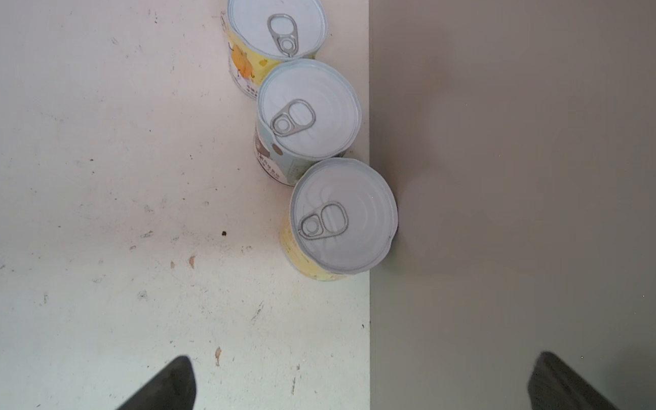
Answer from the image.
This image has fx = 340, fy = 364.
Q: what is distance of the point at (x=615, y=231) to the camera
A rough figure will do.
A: About 9 centimeters
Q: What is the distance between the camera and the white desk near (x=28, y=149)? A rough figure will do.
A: About 25 centimeters
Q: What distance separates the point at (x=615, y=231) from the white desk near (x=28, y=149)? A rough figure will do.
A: About 33 centimeters
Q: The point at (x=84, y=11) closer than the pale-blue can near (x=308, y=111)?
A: No
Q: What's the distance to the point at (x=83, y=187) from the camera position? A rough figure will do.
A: About 26 centimeters
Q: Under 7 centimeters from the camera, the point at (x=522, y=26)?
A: No
